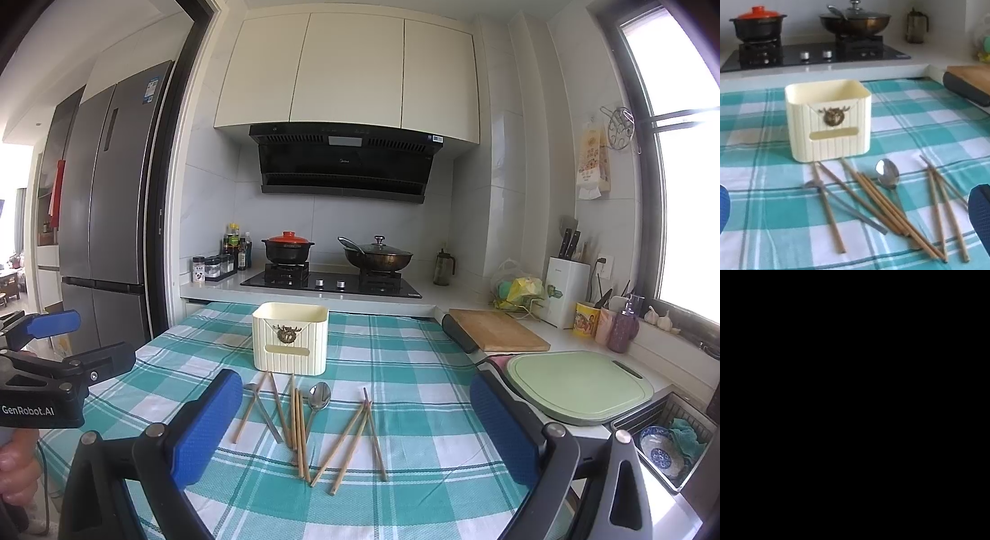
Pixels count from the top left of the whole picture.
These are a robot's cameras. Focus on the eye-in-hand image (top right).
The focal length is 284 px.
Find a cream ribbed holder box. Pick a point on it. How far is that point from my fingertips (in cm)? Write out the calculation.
Where the fingertips would meet: pixel (847, 179), depth ~ 13.1 cm
Cream ribbed holder box: pixel (829, 121), depth ~ 52.6 cm
Forward = object depth - fingertip depth = 52.6 - 13.1 = 39.5 cm
Right of the fingertips ~ -3.4 cm
Down from the fingertips ~ -0.6 cm
Distance = sqrt(forward**2 + right**2 + down**2) = sqrt(39.5**2 + (-3.4)**2 + (-0.6)**2) = 39.7 cm
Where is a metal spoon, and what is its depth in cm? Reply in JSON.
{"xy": [888, 173], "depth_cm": 48.8}
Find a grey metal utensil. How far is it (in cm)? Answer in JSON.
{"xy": [851, 208], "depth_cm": 41.9}
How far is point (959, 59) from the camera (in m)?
1.116
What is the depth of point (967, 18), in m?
1.109
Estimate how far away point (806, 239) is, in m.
0.367
